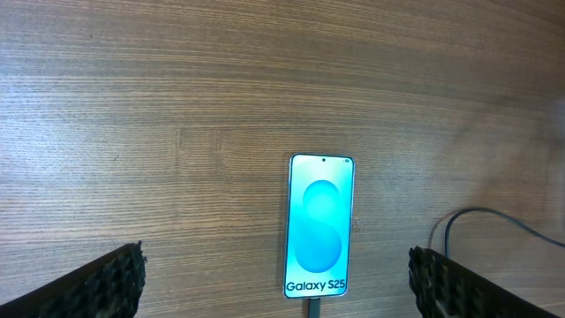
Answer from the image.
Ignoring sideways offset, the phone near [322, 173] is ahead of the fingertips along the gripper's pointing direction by 187 mm.
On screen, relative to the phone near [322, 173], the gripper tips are lower.
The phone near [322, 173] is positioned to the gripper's right.
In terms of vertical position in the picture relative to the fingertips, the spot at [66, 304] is further down.
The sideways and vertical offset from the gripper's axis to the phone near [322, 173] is 41 mm right and 70 mm down.
